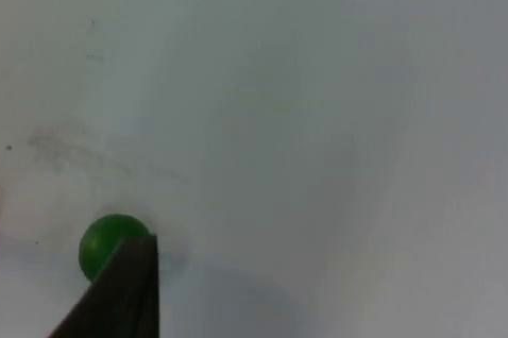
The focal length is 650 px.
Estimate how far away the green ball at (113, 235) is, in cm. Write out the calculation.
Actual size ≈ 4.2 cm
Edges: (78, 263), (136, 218)
Size in the image = sqrt((136 - 78)^2 + (263 - 218)^2) = 73 px
Distance = focal length * actual size / size in the image = 650 * 4.2 / 73 = 37.4 cm
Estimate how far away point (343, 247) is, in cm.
42.9
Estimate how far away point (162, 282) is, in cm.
40.5
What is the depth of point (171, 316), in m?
0.398
